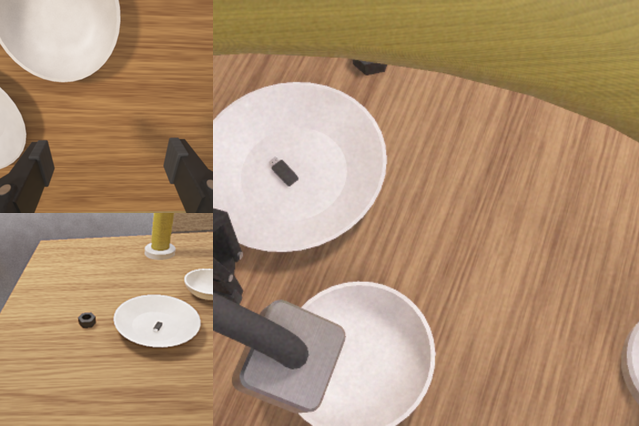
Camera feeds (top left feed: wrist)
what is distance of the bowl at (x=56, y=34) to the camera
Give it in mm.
172

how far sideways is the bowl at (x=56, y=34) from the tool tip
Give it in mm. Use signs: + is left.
+55

